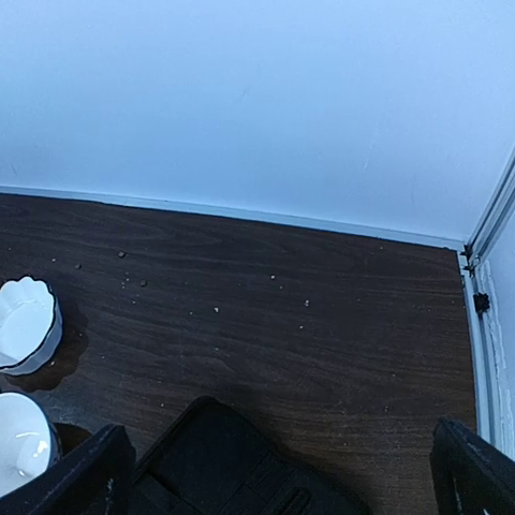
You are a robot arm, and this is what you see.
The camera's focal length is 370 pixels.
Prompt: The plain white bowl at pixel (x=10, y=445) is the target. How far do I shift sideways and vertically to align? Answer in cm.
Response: left: 30 cm, down: 22 cm

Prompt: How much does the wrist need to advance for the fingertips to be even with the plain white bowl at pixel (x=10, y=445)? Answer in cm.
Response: 12 cm

